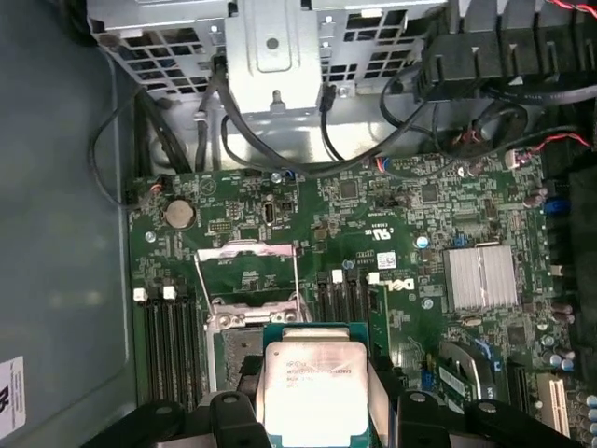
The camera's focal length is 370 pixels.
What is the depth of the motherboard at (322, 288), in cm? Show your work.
True span ≈ 30.5 cm
Endpoints: (131, 282), (556, 297)
Span in the image = √((556 - 131)² + (297 - 282)²) = 425 px
Distance from the camera = focal length × true span / span in the image = 370 × 30.5 / 425 = 26.6 cm
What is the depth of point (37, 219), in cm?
17.8
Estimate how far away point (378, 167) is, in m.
0.269
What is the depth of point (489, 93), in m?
0.211
